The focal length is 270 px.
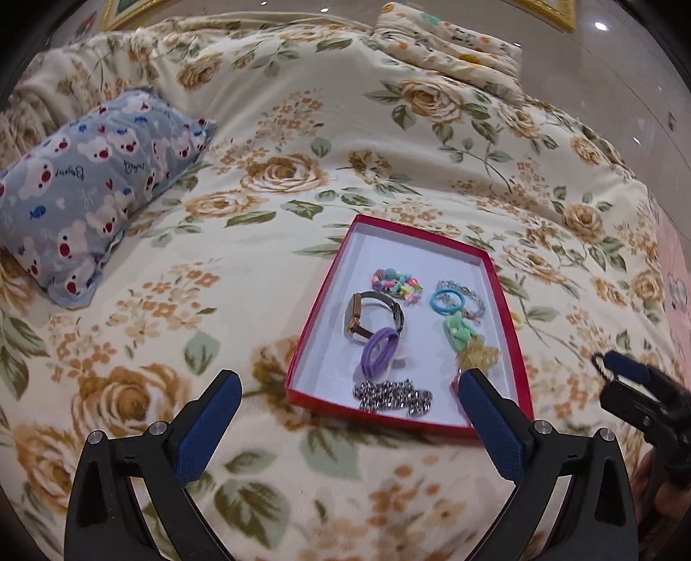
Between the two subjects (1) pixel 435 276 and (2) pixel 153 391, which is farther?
(1) pixel 435 276

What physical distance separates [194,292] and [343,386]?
21.6 cm

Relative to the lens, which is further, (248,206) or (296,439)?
(248,206)

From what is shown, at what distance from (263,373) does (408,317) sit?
16.0 centimetres

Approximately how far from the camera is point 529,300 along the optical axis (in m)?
0.349

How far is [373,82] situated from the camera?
46.3 centimetres

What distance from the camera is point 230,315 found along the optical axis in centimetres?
27.0

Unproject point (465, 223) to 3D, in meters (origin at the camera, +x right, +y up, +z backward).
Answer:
(0.241, 0.150, -0.504)

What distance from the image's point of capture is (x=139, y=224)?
1.271 ft

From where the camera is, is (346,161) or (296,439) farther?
(346,161)

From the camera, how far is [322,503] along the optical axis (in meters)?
0.134

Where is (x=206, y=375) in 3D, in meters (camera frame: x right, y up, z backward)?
(-0.135, -0.076, -0.218)

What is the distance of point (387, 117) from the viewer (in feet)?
1.658

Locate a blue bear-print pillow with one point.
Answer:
(90, 185)

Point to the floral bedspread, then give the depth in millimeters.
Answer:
[302, 129], 505 millimeters

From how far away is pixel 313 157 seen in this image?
20.83 inches

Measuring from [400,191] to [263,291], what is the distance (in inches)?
16.18

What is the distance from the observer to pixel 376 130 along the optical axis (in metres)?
0.517

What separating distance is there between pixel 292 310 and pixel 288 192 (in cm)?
32.7
